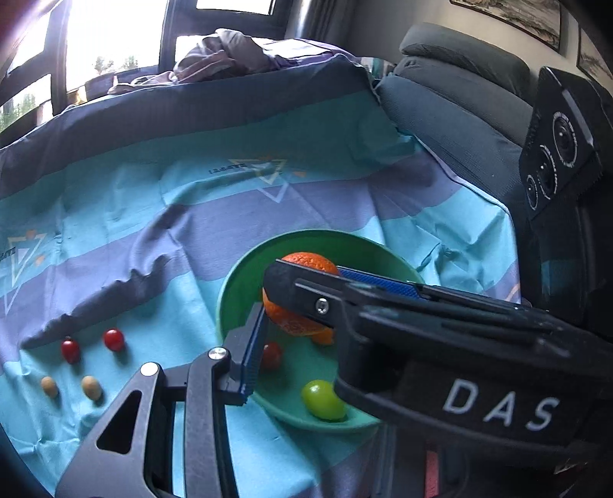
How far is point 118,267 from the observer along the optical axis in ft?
0.787

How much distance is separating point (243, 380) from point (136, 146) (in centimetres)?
54.5

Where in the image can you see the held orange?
(295, 318)

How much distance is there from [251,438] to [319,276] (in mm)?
174

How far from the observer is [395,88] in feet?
2.113

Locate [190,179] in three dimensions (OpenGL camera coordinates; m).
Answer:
(-0.237, 0.146, -0.422)

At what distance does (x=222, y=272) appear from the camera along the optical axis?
11.38 inches

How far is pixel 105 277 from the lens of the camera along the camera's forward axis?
0.235m

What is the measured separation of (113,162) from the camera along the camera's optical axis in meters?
0.349

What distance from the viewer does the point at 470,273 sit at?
401 mm

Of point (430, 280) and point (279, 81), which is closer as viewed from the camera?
point (430, 280)

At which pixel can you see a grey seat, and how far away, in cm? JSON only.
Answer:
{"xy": [458, 110], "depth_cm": 54.7}

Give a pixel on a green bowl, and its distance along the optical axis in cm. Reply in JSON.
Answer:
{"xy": [238, 284], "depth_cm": 21.1}

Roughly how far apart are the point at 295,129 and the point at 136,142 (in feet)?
1.296

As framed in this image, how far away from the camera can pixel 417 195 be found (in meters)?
0.541

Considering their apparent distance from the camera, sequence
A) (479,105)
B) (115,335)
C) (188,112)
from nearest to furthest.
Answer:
(115,335) < (188,112) < (479,105)

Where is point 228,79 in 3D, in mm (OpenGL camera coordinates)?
(-186, 406, -426)

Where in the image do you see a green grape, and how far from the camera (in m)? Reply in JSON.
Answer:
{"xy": [322, 400], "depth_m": 0.172}

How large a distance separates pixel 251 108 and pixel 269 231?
1.201 feet

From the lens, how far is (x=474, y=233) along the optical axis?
43.9cm

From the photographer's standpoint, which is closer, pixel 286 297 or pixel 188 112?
pixel 286 297
